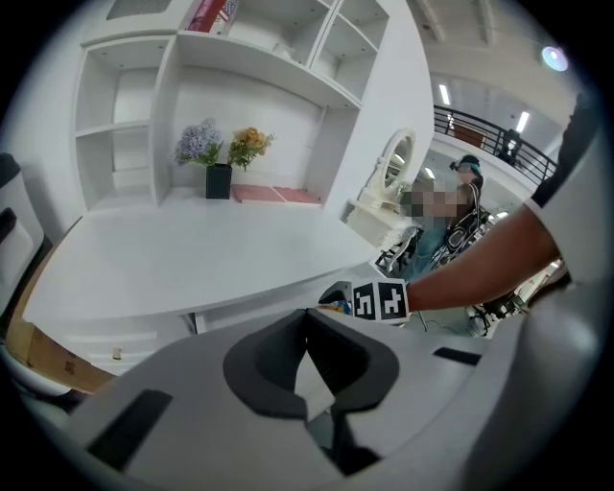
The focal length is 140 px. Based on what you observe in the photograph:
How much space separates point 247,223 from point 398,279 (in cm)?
39.9

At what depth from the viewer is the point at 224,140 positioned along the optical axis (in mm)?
500

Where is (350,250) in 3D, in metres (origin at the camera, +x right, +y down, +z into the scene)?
(0.154, 0.028, 0.474)

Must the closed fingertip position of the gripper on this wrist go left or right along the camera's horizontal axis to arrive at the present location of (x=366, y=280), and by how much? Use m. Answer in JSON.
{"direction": "right", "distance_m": 0.084}

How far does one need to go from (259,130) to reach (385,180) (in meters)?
1.323

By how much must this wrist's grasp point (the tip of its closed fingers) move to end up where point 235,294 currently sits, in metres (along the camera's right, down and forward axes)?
(-0.125, 0.035, 0.113)

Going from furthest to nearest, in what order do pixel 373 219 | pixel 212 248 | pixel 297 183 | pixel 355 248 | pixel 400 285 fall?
pixel 373 219 > pixel 297 183 > pixel 355 248 > pixel 212 248 > pixel 400 285

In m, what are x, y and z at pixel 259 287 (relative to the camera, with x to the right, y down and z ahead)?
(-0.083, 0.082, 0.253)

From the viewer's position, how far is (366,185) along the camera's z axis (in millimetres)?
1223

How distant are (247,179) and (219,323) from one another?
2.117ft

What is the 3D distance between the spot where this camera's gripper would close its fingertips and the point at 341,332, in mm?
41

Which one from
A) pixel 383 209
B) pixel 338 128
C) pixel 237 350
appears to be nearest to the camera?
pixel 237 350

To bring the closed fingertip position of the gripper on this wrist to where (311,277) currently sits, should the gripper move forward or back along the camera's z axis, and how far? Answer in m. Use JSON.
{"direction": "forward", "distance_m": 0.209}

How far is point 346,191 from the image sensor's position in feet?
3.705

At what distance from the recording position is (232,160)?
460 mm

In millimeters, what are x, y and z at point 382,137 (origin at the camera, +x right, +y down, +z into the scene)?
(641, -871, 959)

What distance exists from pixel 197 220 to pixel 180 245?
0.119m

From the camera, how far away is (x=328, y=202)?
741mm

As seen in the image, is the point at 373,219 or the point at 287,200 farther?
the point at 373,219

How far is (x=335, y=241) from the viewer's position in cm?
49.5

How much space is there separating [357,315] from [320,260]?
19.4 centimetres

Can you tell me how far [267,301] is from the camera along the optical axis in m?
0.367

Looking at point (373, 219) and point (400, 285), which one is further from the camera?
point (373, 219)

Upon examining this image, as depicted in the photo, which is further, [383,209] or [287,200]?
[383,209]

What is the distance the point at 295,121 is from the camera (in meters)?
0.599

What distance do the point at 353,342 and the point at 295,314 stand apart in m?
0.048

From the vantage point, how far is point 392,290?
185mm
